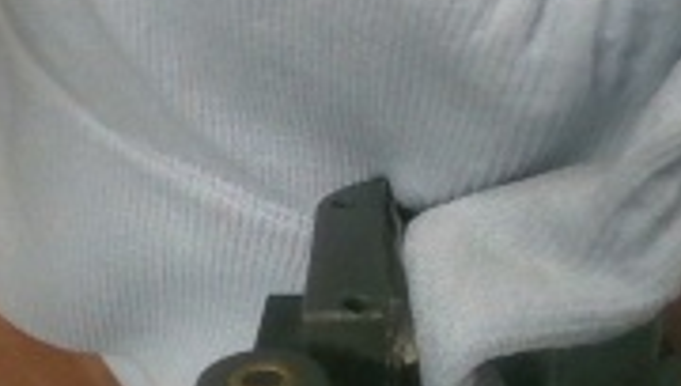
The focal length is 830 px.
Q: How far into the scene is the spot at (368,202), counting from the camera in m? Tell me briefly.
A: The scene depth at the spot at (368,202) is 0.095 metres.
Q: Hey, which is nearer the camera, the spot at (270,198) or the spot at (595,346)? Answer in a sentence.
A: In the depth comparison of the spot at (270,198) and the spot at (595,346), the closer one is the spot at (595,346).
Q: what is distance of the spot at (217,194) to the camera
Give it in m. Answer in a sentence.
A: In this image, the depth of the spot at (217,194) is roughly 0.110 metres.
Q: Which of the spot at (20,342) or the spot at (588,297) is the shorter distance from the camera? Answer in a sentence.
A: Out of the spot at (20,342) and the spot at (588,297), closest to the camera is the spot at (588,297).
